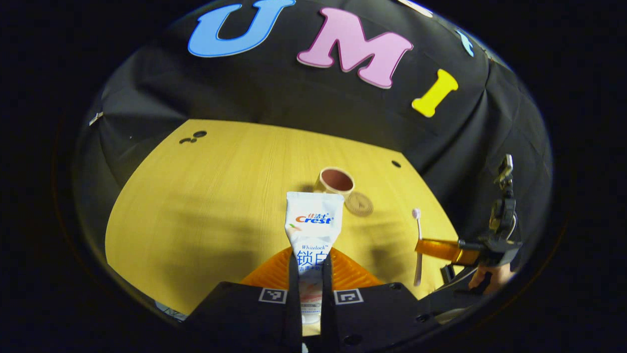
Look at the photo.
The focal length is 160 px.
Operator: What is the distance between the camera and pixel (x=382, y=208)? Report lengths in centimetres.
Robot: 42.4 centimetres.
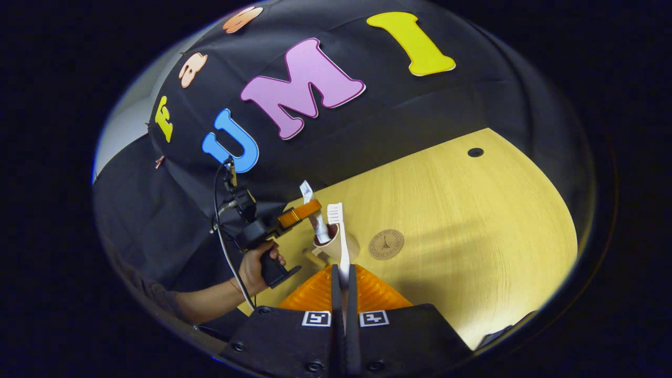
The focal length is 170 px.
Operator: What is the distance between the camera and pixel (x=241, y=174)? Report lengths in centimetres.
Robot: 74.5 centimetres.
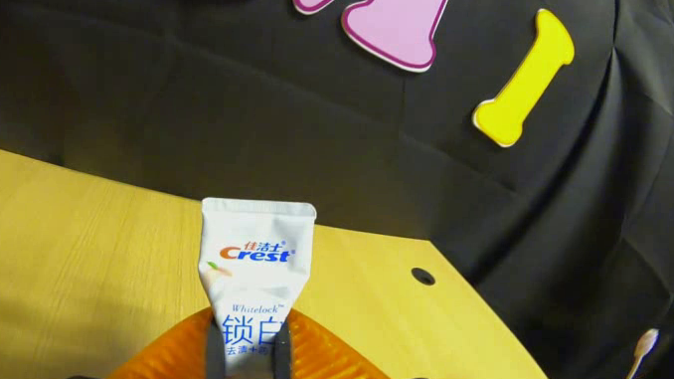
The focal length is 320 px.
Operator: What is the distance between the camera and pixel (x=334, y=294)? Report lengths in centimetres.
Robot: 39.8 centimetres.
